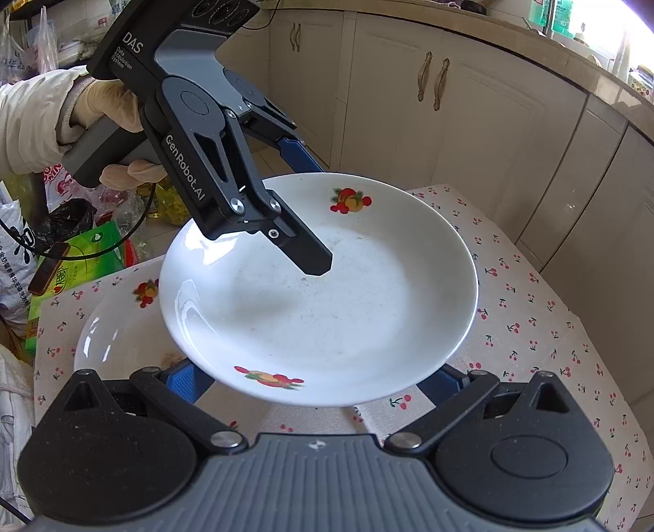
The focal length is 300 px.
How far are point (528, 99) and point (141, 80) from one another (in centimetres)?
61.5

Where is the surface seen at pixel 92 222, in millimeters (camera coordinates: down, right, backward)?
(-195, -739, -782)

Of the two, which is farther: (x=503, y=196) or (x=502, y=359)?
(x=503, y=196)

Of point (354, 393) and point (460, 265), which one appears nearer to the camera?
point (354, 393)

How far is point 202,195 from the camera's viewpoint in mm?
108

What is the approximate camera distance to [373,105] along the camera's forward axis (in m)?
0.825

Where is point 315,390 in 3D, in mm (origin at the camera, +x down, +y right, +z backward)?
(40, -1, -108)

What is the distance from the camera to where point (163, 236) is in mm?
1058

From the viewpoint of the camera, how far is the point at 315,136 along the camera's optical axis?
48.94 inches

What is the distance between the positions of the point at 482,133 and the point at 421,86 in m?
0.209

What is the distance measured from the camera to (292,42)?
3.539 feet

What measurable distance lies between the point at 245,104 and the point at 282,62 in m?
1.477

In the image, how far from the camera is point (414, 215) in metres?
0.179

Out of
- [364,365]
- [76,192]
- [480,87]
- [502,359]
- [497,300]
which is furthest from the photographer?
[76,192]

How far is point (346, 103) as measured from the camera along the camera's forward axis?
945 millimetres

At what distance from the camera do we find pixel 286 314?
15.1 cm

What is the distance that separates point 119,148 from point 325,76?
109.8 cm

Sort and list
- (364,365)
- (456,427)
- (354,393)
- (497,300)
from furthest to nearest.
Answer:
(497,300) → (364,365) → (354,393) → (456,427)

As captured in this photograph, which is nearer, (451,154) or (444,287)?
(444,287)

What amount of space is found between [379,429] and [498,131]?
1.999ft

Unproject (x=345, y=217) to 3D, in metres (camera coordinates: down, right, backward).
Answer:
(-0.043, 0.018, -0.201)

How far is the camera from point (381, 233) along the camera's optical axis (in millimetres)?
192

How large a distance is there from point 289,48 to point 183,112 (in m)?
1.444
